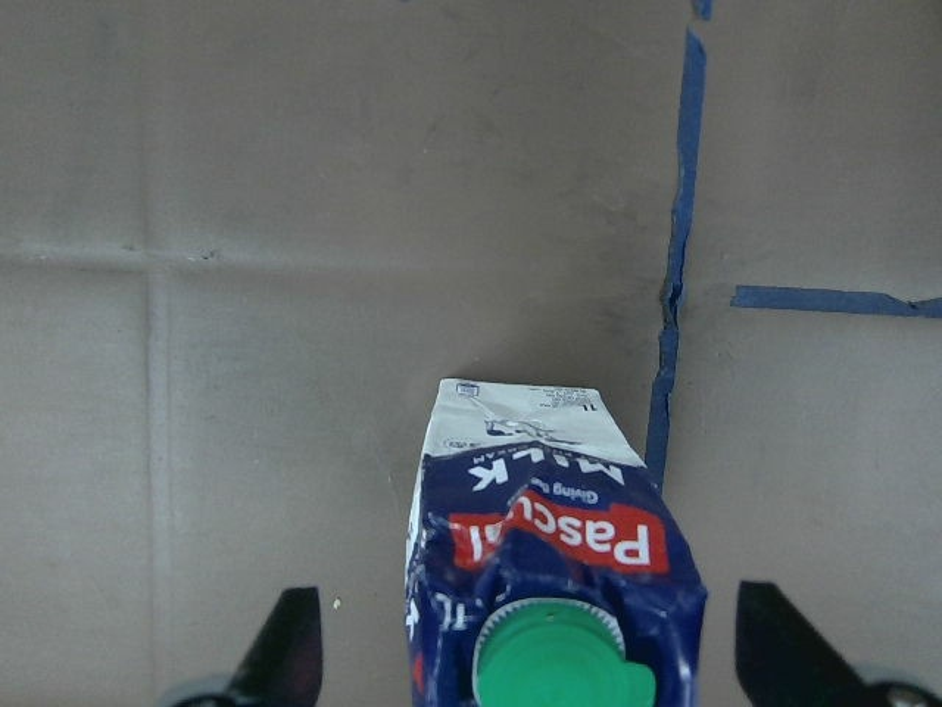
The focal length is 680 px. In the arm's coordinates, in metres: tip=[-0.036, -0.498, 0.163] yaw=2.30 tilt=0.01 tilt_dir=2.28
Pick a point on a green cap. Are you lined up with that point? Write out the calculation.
Green cap: at (545, 651)
Where the gripper would land: (524, 602)
Offset right in the image ≈ 0.002 m
Offset up in the image ≈ 0.002 m
Image right, in the arm's axes = (cos(yaw), sin(yaw)) = (cos(2.30), sin(2.30)) = (-0.666, 0.746)
Image up, in the arm's axes = (-sin(yaw), cos(yaw)) = (-0.746, -0.666)
Move = offset right * image right + offset up * image up = 0.002 * (-0.666, 0.746) + 0.002 * (-0.746, -0.666) = (-0.003, 0.000) m
Goal = tip + move = (-0.036, -0.498) + (-0.003, 0.000) = (-0.039, -0.498) m
Length of the move = sqrt((-0.003)^2 + 0.000^2) = 0.003 m
Lined up (within 0.02 m)? 0.003 < 0.02, so yes
